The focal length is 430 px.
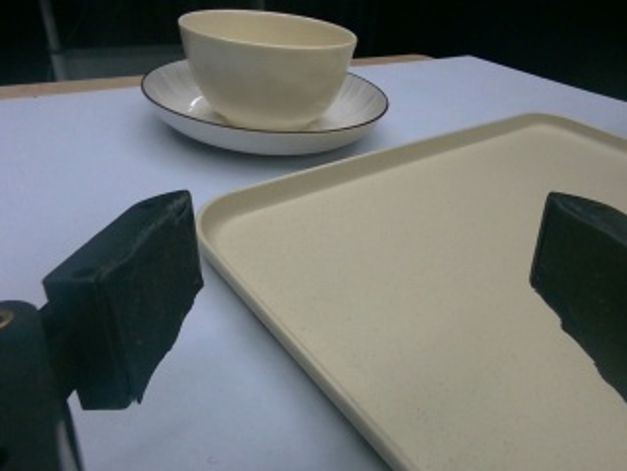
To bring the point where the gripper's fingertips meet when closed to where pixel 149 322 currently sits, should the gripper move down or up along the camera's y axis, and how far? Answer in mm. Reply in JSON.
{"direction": "down", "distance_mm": 20}

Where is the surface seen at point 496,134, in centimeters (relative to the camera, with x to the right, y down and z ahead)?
(16.1, -8.8, 36.4)

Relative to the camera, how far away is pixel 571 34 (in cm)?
89.5

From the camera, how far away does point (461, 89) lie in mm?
497

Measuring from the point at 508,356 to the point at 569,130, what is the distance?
31.7 cm

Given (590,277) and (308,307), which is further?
(308,307)

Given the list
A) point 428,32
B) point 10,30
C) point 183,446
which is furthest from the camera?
point 10,30

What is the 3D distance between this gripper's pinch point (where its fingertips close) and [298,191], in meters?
0.143

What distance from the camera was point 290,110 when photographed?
0.285 metres

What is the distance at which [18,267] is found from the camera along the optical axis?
183mm

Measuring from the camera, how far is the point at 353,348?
16.0 cm

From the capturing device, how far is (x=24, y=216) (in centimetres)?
21.2

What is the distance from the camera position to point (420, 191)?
268 millimetres

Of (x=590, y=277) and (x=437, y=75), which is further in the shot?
(x=437, y=75)

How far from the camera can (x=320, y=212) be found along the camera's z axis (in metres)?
0.238

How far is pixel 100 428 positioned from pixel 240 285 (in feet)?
0.213

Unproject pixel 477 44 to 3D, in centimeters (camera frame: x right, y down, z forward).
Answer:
(44.1, -51.6, 112.0)

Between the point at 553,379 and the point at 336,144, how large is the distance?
7.26 inches

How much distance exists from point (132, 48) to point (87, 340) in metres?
1.803

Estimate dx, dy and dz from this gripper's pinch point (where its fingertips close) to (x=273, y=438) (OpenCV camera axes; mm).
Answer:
(-23, 67, 24)

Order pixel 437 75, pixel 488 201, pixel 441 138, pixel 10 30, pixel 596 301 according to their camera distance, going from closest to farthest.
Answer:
pixel 596 301
pixel 488 201
pixel 441 138
pixel 437 75
pixel 10 30

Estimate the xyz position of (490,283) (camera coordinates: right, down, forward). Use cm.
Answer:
(8.5, 2.3, 19.9)

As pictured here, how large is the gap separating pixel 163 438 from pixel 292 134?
0.584 feet

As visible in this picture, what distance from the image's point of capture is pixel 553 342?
17.1cm

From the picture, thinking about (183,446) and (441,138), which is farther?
(441,138)

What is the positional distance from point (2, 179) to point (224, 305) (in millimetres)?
158

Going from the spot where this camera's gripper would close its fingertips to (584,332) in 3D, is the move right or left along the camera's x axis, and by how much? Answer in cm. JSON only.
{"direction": "right", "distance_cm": 4.4}
